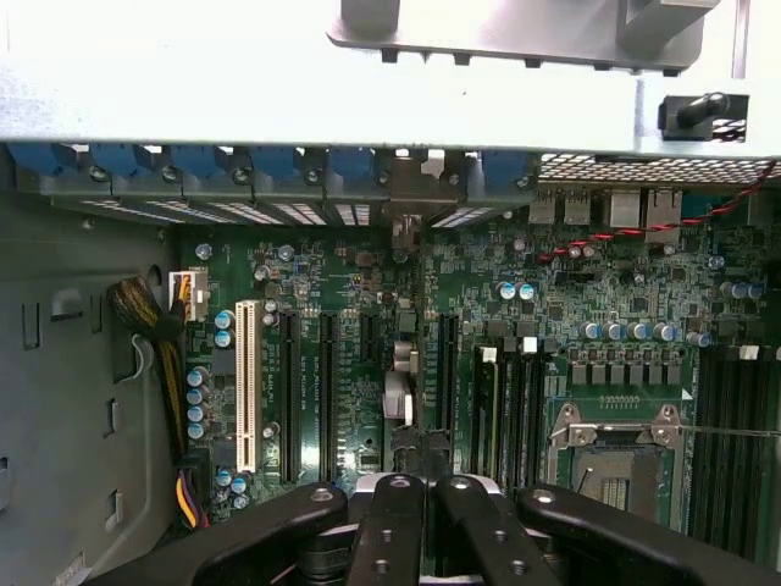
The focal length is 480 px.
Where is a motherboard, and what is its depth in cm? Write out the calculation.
Position in the image: (563, 354)
Opposite edges: (187, 355), (767, 389)
Span in the image = √((767 - 187)² + (389 - 355)²) = 581 px
Real span ≈ 31.2 cm
Depth = focal length × real span / span in the image = 480 × 31.2 / 581 = 25.8 cm
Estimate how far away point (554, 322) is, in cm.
25.4
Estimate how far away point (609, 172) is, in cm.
19.7
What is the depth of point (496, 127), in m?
0.099
